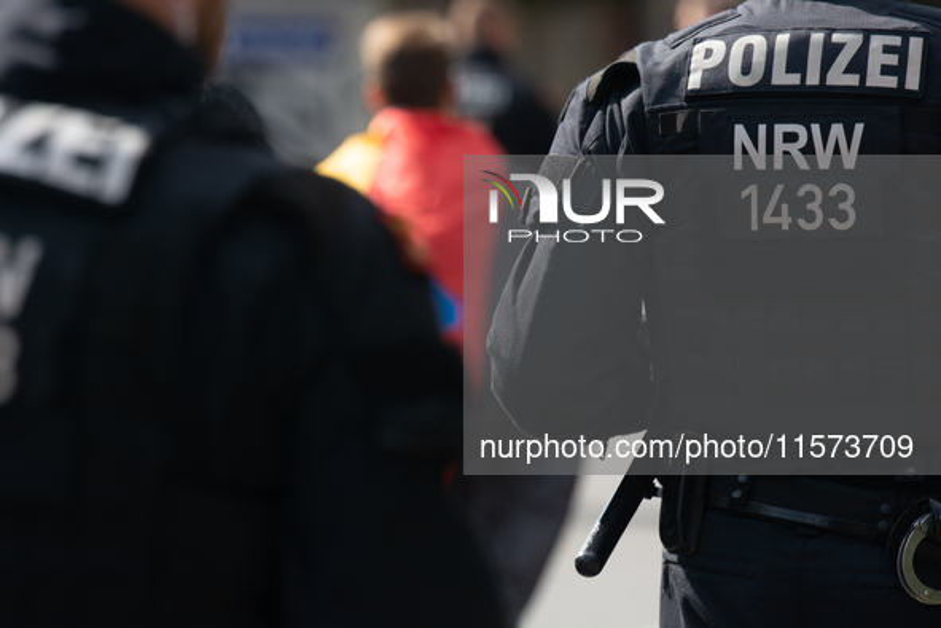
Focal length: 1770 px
Question: In the real world, how wide is the black baton?
1: 1 centimeter
2: 4 centimeters
3: 2 centimeters
Answer: 2

Question: Along whichever side is longest, how long is the reflective patch seen at (808, 62)?
1: 28 centimeters
2: 58 centimeters
3: 40 centimeters
Answer: 1

